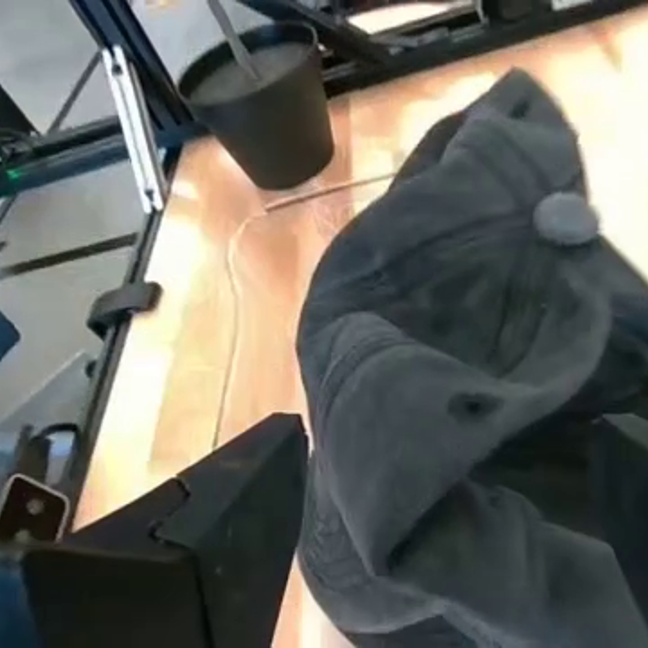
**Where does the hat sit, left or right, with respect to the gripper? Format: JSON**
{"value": "right"}

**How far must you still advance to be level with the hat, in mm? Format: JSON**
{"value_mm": 59}

